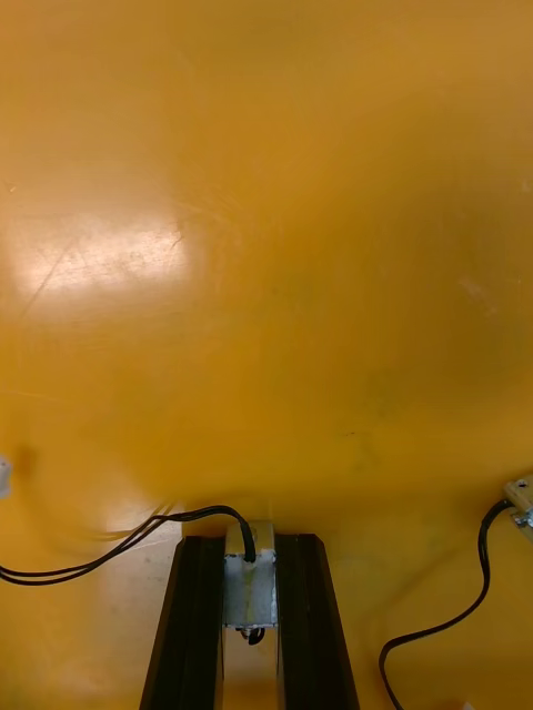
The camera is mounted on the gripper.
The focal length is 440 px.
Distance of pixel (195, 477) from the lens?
10 cm
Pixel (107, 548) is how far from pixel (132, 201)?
8 cm
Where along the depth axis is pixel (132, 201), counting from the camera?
8 cm
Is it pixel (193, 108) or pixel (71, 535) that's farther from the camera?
pixel (71, 535)
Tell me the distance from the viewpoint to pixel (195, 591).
8 cm
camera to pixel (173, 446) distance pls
9 cm
